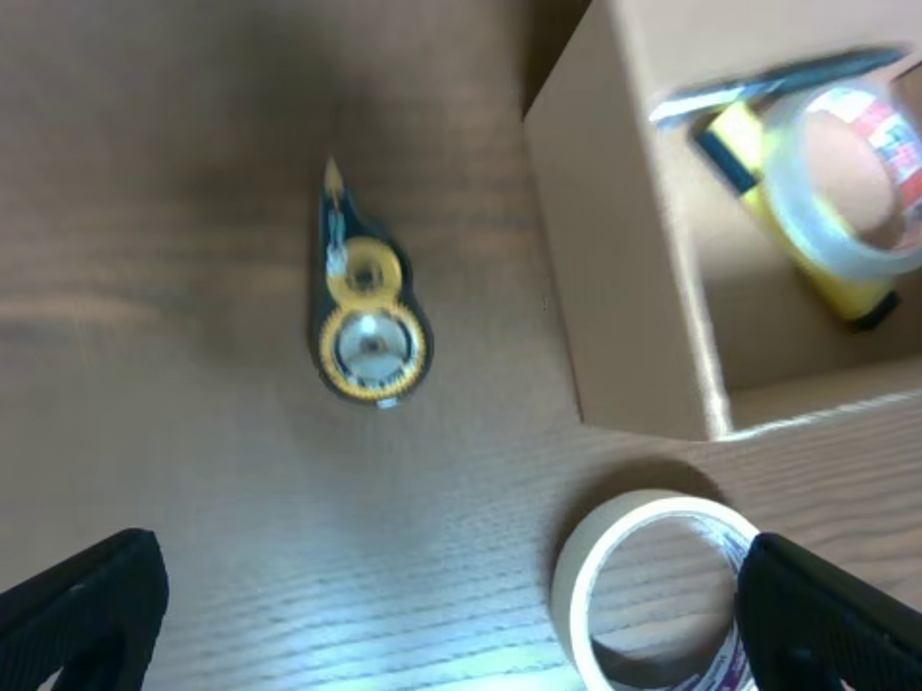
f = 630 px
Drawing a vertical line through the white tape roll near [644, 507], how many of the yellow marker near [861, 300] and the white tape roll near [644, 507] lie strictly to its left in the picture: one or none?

none

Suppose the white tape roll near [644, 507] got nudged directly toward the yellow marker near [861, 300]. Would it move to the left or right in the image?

right

